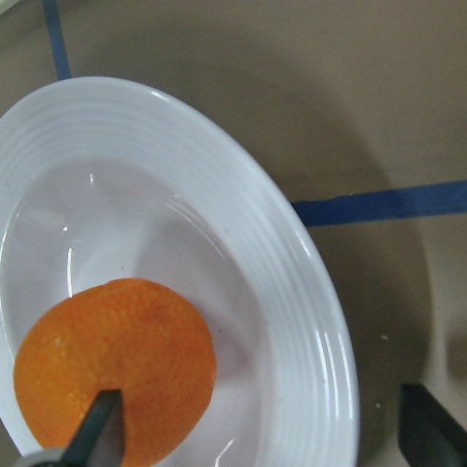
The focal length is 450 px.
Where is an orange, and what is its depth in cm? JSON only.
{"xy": [114, 365], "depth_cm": 14.6}
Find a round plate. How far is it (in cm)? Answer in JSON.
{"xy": [301, 293], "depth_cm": 13.6}
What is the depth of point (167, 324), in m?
0.162
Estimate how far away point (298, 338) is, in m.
0.142
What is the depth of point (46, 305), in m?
0.240
